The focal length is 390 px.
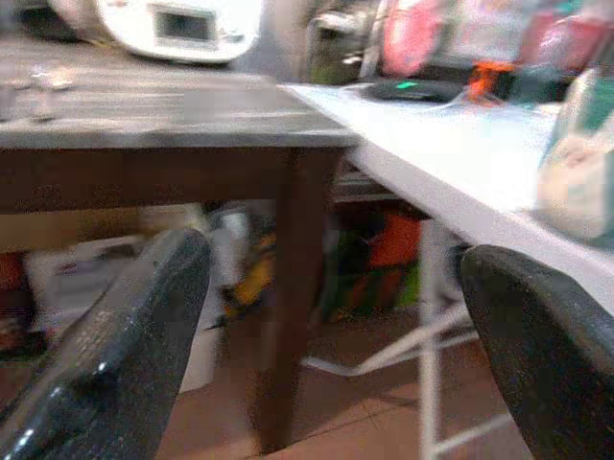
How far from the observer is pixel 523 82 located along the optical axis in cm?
93.0

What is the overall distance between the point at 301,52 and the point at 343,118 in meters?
0.655

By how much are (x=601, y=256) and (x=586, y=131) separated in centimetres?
8.4

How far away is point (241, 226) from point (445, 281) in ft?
1.874

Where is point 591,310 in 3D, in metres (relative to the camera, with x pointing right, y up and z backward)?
(0.048, -0.014, -0.066)

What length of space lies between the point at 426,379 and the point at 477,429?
17.9cm

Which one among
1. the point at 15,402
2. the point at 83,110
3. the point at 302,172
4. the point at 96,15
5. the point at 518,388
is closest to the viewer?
the point at 15,402

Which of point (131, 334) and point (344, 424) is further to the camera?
point (344, 424)

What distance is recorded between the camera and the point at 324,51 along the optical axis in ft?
3.055

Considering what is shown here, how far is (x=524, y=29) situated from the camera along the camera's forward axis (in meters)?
0.905

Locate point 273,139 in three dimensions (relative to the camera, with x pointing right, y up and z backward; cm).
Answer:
(-4.0, 9.8, -42.5)

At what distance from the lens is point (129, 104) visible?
441mm

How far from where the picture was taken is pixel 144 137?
36.8 cm

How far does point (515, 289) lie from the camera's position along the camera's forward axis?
0.079m

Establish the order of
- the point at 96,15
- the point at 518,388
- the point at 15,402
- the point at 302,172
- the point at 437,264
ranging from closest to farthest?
1. the point at 15,402
2. the point at 518,388
3. the point at 302,172
4. the point at 437,264
5. the point at 96,15

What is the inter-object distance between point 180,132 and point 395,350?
0.575m

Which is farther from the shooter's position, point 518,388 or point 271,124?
point 271,124

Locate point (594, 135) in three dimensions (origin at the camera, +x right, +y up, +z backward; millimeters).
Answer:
(186, 62, -255)

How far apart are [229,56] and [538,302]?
755 millimetres

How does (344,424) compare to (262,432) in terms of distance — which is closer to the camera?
(262,432)

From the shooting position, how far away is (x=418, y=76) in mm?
813

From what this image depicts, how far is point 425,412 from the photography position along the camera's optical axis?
72.4 centimetres

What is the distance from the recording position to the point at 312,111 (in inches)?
21.23
